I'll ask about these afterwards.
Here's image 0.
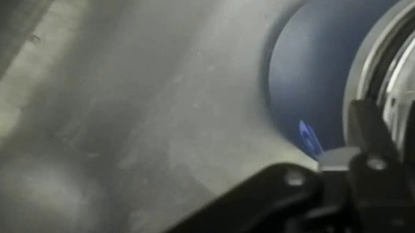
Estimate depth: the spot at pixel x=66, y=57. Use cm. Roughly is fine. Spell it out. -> twenty-seven centimetres
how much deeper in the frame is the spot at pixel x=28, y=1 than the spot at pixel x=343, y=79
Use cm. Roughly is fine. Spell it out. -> six centimetres
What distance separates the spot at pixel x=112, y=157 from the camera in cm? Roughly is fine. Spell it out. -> twenty-eight centimetres
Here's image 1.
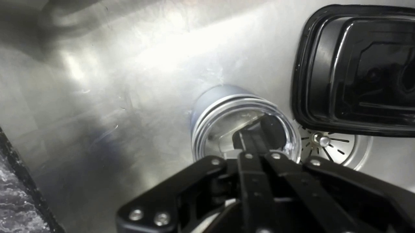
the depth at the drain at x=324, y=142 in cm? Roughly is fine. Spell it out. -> thirty-three centimetres
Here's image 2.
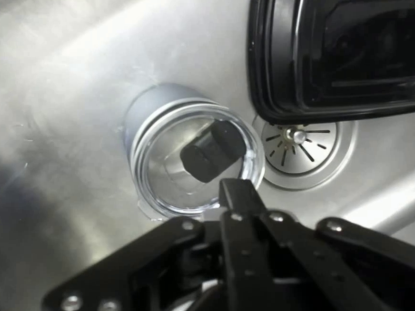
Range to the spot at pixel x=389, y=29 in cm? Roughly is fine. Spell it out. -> thirty-one centimetres
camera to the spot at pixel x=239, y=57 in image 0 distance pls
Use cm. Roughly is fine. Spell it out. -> twenty-eight centimetres
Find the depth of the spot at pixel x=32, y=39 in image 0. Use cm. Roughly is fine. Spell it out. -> twenty-six centimetres
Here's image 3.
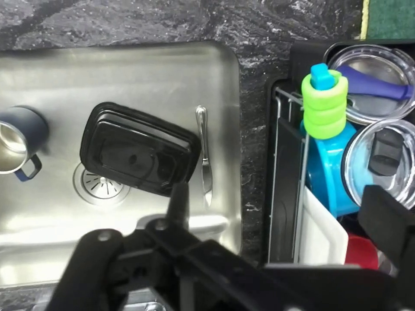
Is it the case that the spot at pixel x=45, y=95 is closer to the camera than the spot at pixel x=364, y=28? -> no
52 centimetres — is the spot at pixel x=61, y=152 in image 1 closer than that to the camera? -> yes
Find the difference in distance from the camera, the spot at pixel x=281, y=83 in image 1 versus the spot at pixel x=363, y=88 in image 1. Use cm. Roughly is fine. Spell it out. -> five centimetres
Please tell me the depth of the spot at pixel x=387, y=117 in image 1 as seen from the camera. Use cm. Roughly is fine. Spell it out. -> twenty-seven centimetres
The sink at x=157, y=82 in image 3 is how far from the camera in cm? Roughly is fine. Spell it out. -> sixty centimetres
